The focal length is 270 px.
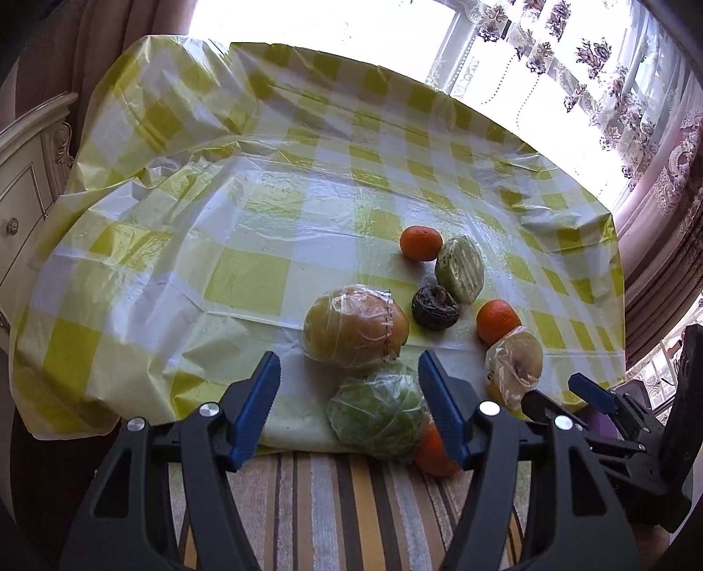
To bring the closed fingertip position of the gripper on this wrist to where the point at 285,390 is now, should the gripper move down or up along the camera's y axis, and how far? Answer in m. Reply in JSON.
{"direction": "down", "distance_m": 0.025}

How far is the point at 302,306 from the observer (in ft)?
0.630

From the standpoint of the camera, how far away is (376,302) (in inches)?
6.06

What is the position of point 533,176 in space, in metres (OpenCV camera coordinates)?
(0.453, -0.279, 0.516)

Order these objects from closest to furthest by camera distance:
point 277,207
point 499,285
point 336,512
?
point 336,512 < point 277,207 < point 499,285

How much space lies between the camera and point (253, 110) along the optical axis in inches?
15.18

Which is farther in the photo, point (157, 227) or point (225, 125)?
point (225, 125)

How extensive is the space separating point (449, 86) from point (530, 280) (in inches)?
22.35

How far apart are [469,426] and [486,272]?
0.273 meters

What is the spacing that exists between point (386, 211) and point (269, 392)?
0.883 feet

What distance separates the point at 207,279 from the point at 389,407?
0.482 ft

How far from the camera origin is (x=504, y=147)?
554 millimetres

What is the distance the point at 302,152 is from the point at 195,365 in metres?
0.342

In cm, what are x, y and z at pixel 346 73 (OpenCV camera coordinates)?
(-0.8, -45.7, 44.0)

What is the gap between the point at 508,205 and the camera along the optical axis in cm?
49.9

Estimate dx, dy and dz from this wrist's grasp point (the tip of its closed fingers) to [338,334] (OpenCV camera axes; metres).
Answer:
(-0.006, -0.011, 0.011)

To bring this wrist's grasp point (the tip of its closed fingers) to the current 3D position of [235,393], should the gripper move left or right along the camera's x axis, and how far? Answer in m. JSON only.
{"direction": "left", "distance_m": 0.040}

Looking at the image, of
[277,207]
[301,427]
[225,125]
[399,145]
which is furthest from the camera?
[399,145]

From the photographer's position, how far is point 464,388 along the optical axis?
0.281 feet

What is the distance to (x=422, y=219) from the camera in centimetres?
33.3

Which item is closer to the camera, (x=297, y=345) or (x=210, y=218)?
(x=297, y=345)

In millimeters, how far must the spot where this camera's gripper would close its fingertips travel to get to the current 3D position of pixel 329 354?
17

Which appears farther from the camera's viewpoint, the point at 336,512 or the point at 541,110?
the point at 541,110

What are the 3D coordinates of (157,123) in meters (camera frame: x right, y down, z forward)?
(-0.248, -0.214, 0.233)

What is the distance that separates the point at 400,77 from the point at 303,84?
0.217 m

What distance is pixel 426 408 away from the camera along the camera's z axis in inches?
5.04

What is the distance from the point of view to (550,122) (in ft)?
1.789
